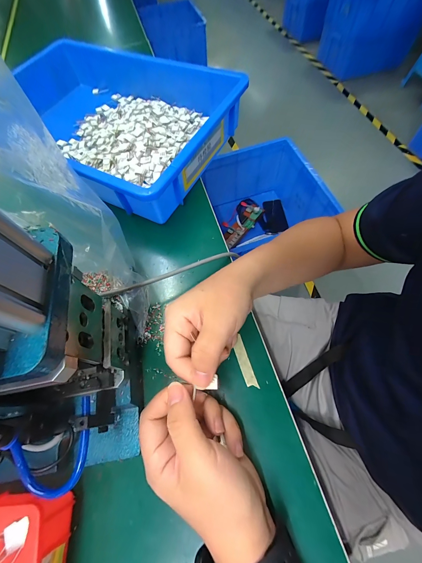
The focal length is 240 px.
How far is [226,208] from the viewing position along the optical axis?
103.2cm

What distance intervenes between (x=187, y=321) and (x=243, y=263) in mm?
87

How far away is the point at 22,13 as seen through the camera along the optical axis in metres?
1.044

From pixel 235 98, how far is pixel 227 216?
680 mm

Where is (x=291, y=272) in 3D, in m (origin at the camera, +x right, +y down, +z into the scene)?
(0.102, -0.011, 0.304)

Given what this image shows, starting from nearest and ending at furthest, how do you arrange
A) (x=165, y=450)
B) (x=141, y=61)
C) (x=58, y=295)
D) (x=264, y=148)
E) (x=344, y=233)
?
(x=58, y=295) → (x=165, y=450) → (x=344, y=233) → (x=141, y=61) → (x=264, y=148)

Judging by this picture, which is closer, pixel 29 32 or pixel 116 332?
pixel 116 332

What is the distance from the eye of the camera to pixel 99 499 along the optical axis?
234 mm

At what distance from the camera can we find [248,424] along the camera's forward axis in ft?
0.830

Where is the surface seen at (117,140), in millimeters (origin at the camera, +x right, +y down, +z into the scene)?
(-162, -243, 417)

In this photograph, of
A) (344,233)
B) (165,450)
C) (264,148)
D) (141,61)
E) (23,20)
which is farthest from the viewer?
(23,20)

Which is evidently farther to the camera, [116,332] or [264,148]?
[264,148]

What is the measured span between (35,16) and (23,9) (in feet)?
0.136

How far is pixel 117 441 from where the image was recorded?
0.237 metres

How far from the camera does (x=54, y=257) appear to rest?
0.144 meters

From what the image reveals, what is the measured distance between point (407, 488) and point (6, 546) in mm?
398

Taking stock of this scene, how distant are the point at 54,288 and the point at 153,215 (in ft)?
0.764

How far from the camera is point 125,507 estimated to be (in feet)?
0.744

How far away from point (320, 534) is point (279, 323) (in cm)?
29.6

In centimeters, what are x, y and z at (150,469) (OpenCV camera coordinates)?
(-4.6, 14.3, 18.3)

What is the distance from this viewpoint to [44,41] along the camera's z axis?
1.143 metres

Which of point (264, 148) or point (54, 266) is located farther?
point (264, 148)

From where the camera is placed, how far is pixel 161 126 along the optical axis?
1.385 ft
